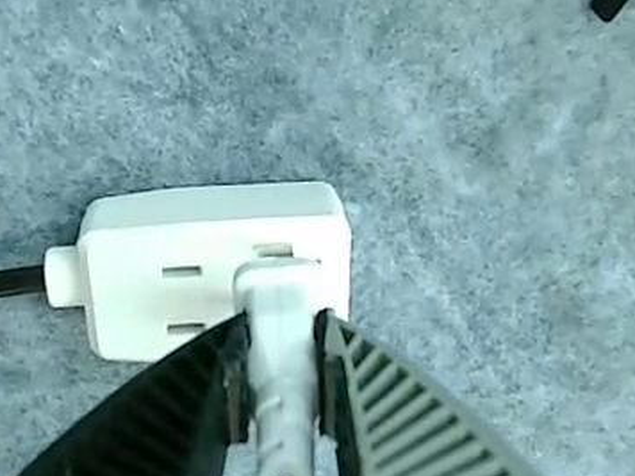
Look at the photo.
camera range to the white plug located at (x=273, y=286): 14 cm
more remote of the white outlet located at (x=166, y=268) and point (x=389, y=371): The white outlet located at (x=166, y=268)
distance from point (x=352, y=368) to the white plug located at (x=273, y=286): 3 cm
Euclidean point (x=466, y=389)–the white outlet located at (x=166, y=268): 8 cm
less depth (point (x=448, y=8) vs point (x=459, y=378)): Point (x=448, y=8)
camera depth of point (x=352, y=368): 12 cm
